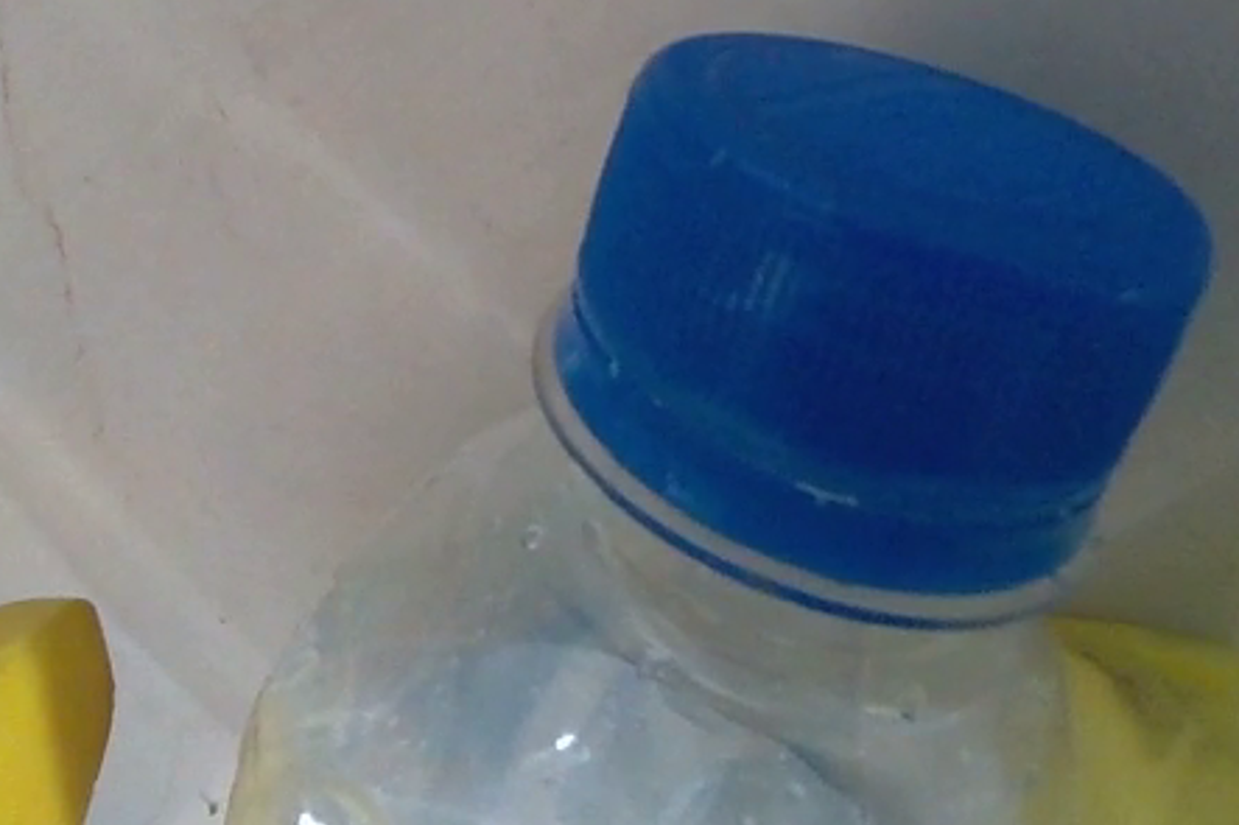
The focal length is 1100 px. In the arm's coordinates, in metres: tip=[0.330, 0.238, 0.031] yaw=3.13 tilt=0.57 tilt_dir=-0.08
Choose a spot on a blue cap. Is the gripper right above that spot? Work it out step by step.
Blue cap: pixel (871, 323)
Where the gripper would land: (567, 658)
Gap right in the picture ~ 0.023 m
Gap up in the picture ~ 0.040 m
Picture right, in the arm's axes = (cos(yaw), sin(yaw)) = (cos(3.13), sin(3.13)) = (-1.000, 0.012)
Picture up, in the arm's axes = (-sin(yaw), cos(yaw)) = (-0.012, -1.000)
Move = gap right * picture right + gap up * picture up = 0.023 * (-1.000, 0.012) + 0.040 * (-0.012, -1.000) = (-0.023, -0.040) m
New position = tip + move = (0.330, 0.238) + (-0.023, -0.040) = (0.307, 0.198) m
Distance to move = sqrt((-0.023)**2 + (-0.040)**2) = 0.046 m
Lined up (within 0.02 m)? 0.046 >= 0.02, so no
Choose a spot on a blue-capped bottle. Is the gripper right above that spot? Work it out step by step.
Blue-capped bottle: pixel (697, 664)
Where the gripper would land: (567, 658)
Gap right in the picture ~ 0.014 m
Gap up in the picture ~ 0.012 m
Picture right, in the arm's axes = (cos(yaw), sin(yaw)) = (cos(3.13), sin(3.13)) = (-1.000, 0.012)
Picture up, in the arm's axes = (-sin(yaw), cos(yaw)) = (-0.012, -1.000)
Move = gap right * picture right + gap up * picture up = 0.014 * (-1.000, 0.012) + 0.012 * (-0.012, -1.000) = (-0.014, -0.012) m
New position = tip + move = (0.330, 0.238) + (-0.014, -0.012) = (0.316, 0.226) m
Distance to move = sqrt((-0.014)**2 + (-0.012)**2) = 0.018 m
Lined up (within 0.02 m)? 0.018 < 0.02, so yes
